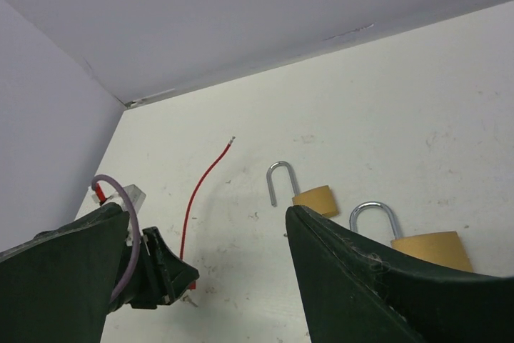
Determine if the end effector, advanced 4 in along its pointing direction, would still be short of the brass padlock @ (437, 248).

No

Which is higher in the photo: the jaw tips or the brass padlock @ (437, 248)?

The jaw tips

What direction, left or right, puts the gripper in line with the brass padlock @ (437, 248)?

right

